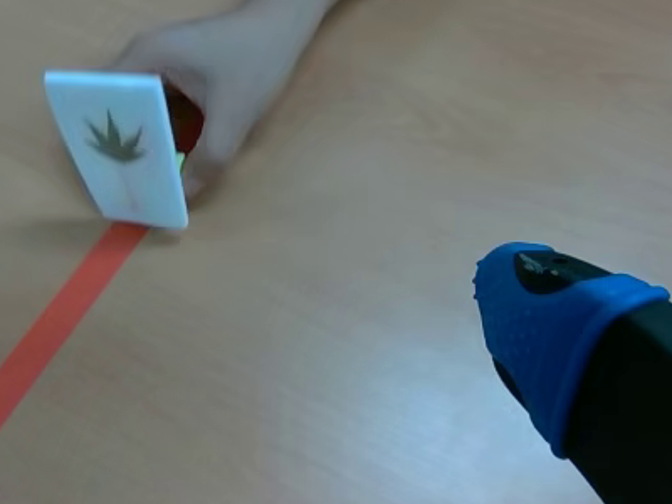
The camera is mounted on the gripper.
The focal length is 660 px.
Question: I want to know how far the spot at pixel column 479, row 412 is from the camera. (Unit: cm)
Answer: Roughly 33.4 cm from the viewpoint.

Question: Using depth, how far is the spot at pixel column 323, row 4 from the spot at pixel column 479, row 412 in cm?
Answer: About 25.3 cm, straight-line.

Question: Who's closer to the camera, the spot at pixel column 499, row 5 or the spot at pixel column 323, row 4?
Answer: The spot at pixel column 323, row 4 is closer.

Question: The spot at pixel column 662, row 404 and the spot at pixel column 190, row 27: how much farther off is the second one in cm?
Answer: The gap is 27.2 cm.

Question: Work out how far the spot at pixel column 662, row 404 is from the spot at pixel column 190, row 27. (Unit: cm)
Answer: I'd say 32.7 cm.

